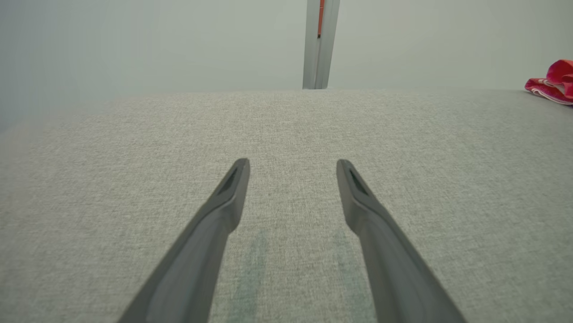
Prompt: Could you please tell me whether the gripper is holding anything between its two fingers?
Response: No, nothing.

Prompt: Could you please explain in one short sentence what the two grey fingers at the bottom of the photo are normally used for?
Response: They are normally used for grasping and holding objects.

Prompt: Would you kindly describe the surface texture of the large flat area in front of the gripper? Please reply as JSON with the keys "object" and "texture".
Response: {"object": "flat surface", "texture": "finely speckled"}

Prompt: does the spot at (182, 77) sit closer to the lens than the spot at (137, 133) does
Response: no

